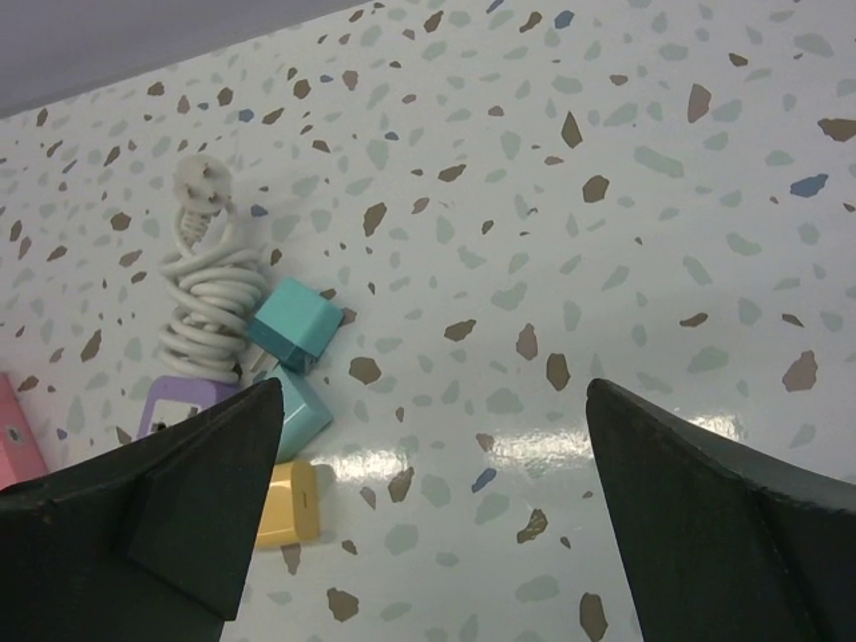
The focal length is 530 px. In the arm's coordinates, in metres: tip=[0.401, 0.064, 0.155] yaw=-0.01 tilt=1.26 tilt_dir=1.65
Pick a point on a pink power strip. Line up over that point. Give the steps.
Pink power strip: pixel (22, 462)
Where the gripper would land: (512, 457)
Error right in the picture ≈ -0.309 m
Error up in the picture ≈ 0.004 m
Picture right, in the arm's axes = (cos(yaw), sin(yaw)) = (cos(-0.01), sin(-0.01)) = (1.000, -0.010)
Picture up, in the arm's axes = (-sin(yaw), cos(yaw)) = (0.010, 1.000)
Move = error right · picture right + error up · picture up = -0.309 · (1.000, -0.010) + 0.004 · (0.010, 1.000) = (-0.309, 0.007) m
New position = tip + move = (0.401, 0.064) + (-0.309, 0.007) = (0.092, 0.071) m
Distance to move = √((-0.309)² + 0.007²) = 0.309 m
Lined up to begin with (within 0.02 m)? 0.309 ≥ 0.02, so no
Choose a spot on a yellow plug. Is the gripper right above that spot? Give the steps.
Yellow plug: pixel (289, 515)
Where the gripper would land: (512, 457)
Error right in the picture ≈ -0.114 m
Error up in the picture ≈ -0.029 m
Picture right, in the arm's axes = (cos(yaw), sin(yaw)) = (cos(-0.01), sin(-0.01)) = (1.000, -0.010)
Picture up, in the arm's axes = (-sin(yaw), cos(yaw)) = (0.010, 1.000)
Move = error right · picture right + error up · picture up = -0.114 · (1.000, -0.010) + (-0.029) · (0.010, 1.000) = (-0.114, -0.028) m
New position = tip + move = (0.401, 0.064) + (-0.114, -0.028) = (0.287, 0.036) m
Distance to move = √((-0.114)² + (-0.028)²) = 0.117 m
Lined up (within 0.02 m)? 0.117 ≥ 0.02, so no
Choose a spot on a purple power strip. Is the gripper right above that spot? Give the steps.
Purple power strip: pixel (177, 397)
Where the gripper would land: (512, 457)
Error right in the picture ≈ -0.186 m
Error up in the picture ≈ 0.035 m
Picture right, in the arm's axes = (cos(yaw), sin(yaw)) = (cos(-0.01), sin(-0.01)) = (1.000, -0.010)
Picture up, in the arm's axes = (-sin(yaw), cos(yaw)) = (0.010, 1.000)
Move = error right · picture right + error up · picture up = -0.186 · (1.000, -0.010) + 0.035 · (0.010, 1.000) = (-0.186, 0.037) m
New position = tip + move = (0.401, 0.064) + (-0.186, 0.037) = (0.215, 0.101) m
Distance to move = √((-0.186)² + 0.037²) = 0.190 m
Lined up (within 0.02 m)? 0.190 ≥ 0.02, so no
